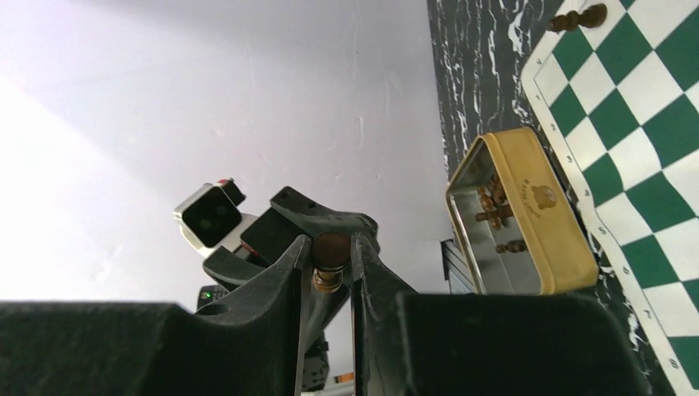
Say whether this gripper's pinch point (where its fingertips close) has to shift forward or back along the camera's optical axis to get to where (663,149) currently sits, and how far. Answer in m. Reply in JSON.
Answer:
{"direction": "forward", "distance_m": 0.098}

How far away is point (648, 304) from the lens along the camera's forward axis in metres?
0.286

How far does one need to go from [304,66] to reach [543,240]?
50.4 cm

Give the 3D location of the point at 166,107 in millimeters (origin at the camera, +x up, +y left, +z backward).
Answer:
(171, 334, -646)

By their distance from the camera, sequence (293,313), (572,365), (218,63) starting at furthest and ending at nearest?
(218,63) → (293,313) → (572,365)

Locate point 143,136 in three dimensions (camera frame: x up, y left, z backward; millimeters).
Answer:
(120, 380, -653)

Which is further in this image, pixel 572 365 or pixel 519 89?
pixel 519 89

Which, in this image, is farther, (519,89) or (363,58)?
(363,58)

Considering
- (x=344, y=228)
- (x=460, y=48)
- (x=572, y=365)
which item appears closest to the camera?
(x=572, y=365)

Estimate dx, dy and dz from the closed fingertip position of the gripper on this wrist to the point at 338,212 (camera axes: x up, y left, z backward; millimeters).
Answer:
(10, 0, -102)

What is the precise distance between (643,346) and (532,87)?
10.31 inches

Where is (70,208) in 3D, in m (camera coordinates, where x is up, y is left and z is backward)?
(-0.012, 0.526, -0.664)

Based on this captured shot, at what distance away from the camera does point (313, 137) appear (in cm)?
69.1

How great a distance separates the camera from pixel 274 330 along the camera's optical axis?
0.207 ft

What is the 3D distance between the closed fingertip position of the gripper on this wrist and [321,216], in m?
0.116

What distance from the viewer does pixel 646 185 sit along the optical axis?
0.871ft

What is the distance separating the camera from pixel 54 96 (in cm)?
61.7

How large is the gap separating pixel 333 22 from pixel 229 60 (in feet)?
0.655

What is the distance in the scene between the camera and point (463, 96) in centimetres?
54.4

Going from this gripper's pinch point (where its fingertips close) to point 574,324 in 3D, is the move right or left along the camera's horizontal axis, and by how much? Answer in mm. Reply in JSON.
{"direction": "right", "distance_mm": 28}

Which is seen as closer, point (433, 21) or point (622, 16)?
point (622, 16)

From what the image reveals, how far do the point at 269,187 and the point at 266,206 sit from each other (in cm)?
3.9

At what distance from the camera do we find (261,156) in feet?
2.257

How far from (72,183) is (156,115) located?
20.2 centimetres

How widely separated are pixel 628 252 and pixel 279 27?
609 millimetres

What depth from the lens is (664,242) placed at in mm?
260

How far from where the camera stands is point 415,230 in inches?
30.17
